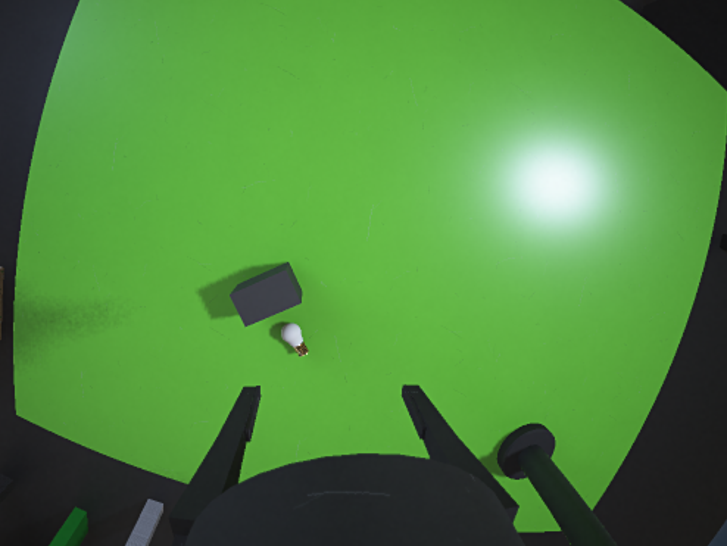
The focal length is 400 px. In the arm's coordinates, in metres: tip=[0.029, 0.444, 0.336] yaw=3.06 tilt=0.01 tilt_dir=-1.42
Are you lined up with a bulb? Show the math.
Bulb: at (295, 337)
Spot straight below the gripper: (319, 275)
Offset right in the image ≈ -0.028 m
Offset up in the image ≈ -0.064 m
Image right, in the arm's axes = (cos(yaw), sin(yaw)) = (cos(3.06), sin(3.06)) = (-0.997, 0.082)
Image up, in the arm's axes = (-sin(yaw), cos(yaw)) = (-0.082, -0.997)
Move = offset right × image right + offset up × image up = -0.028 × (-0.997, 0.082) + (-0.064) × (-0.082, -0.997) = (0.033, 0.062) m
Target = tip + move = (0.029, 0.444) + (0.033, 0.062) = (0.062, 0.506) m
Distance to move = √(0.033² + 0.062²) = 0.070 m
Lined up (within 0.02 m)? 0.070 ≥ 0.02, so no
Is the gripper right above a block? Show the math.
Block: at (267, 295)
Spot straight below the gripper: (319, 275)
Offset right in the image ≈ -0.053 m
Offset up in the image ≈ -0.009 m
Image right, in the arm's axes = (cos(yaw), sin(yaw)) = (cos(3.06), sin(3.06)) = (-0.997, 0.082)
Image up, in the arm's axes = (-sin(yaw), cos(yaw)) = (-0.082, -0.997)
Move = offset right × image right + offset up × image up = -0.053 × (-0.997, 0.082) + (-0.009) × (-0.082, -0.997) = (0.054, 0.005) m
Target = tip + move = (0.029, 0.444) + (0.054, 0.005) = (0.083, 0.449) m
Distance to move = √(0.054² + 0.005²) = 0.054 m
Lined up (within 0.02 m)? 0.054 ≥ 0.02, so no
